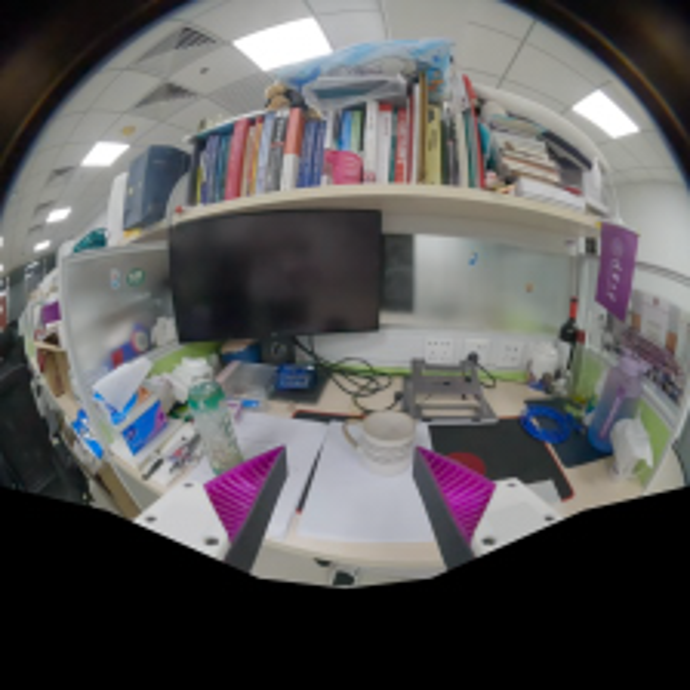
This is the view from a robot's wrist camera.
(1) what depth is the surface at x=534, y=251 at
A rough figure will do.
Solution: 613mm
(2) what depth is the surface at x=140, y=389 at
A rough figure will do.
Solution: 424mm
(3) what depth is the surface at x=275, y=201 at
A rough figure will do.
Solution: 489mm
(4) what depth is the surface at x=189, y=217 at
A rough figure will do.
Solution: 533mm
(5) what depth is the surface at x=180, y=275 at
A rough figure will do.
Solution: 589mm
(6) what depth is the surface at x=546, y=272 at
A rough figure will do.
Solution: 624mm
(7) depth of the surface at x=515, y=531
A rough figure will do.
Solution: 58mm
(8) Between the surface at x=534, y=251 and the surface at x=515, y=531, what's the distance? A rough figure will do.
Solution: 819mm
